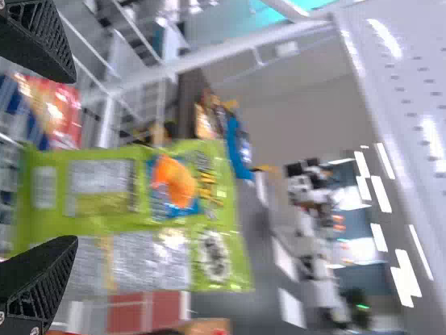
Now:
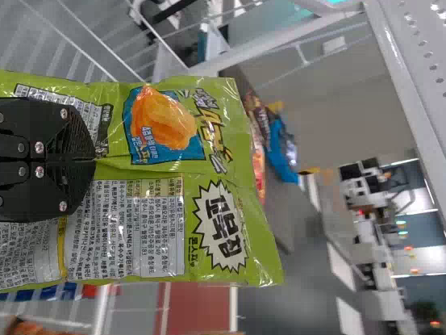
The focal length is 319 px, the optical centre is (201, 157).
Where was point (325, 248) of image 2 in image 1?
[271, 242]
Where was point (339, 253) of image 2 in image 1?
[283, 247]
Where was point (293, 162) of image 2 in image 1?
[246, 159]
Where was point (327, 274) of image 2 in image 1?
[272, 267]
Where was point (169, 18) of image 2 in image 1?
[125, 9]
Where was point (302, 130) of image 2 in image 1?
[255, 129]
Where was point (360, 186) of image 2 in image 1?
[302, 183]
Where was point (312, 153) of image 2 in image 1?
[263, 151]
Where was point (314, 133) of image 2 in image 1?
[266, 132]
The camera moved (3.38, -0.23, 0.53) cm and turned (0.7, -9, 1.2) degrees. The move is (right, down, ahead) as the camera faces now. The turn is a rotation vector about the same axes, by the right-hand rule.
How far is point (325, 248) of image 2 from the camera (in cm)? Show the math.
In image 1: (271, 242)
Lens distortion: small
Without the rotation = (271, 242) rotated by (-0.7, 9, -1.2) degrees = (328, 248)
Disparity in x = 328 - 325 = 3 px, too small to triangulate
Estimated depth ≈ 504.8 cm
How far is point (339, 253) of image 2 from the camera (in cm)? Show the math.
In image 1: (283, 247)
Lens distortion: small
Without the rotation = (283, 247) rotated by (-0.7, 9, -1.2) degrees = (342, 254)
Disparity in x = 342 - 339 = 3 px, too small to triangulate
Estimated depth ≈ 575.0 cm
